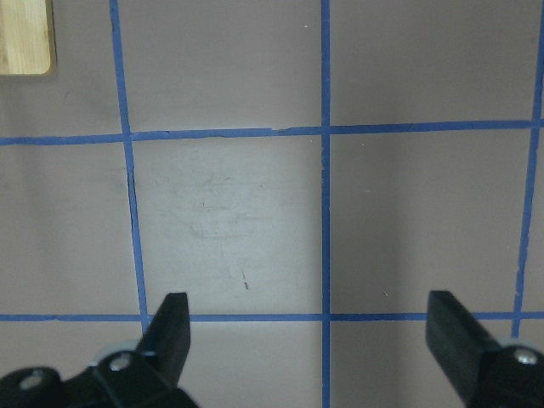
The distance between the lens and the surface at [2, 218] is 50 cm.
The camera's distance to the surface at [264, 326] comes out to 52 cm.
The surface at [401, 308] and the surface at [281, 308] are 15 cm apart.
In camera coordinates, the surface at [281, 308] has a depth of 51 cm.
